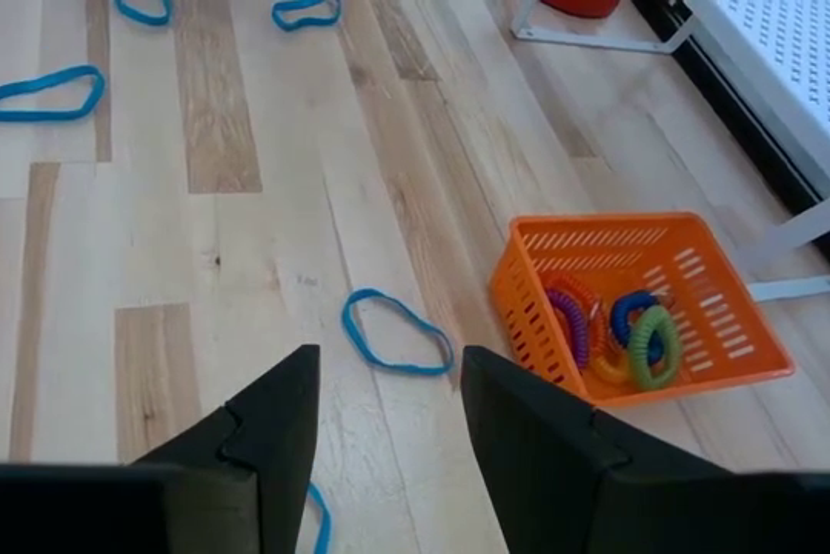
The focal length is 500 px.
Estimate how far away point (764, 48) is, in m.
0.30
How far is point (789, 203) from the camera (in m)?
0.47
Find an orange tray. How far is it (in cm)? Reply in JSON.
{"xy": [629, 253], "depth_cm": 34.3}
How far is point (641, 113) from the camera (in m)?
0.49
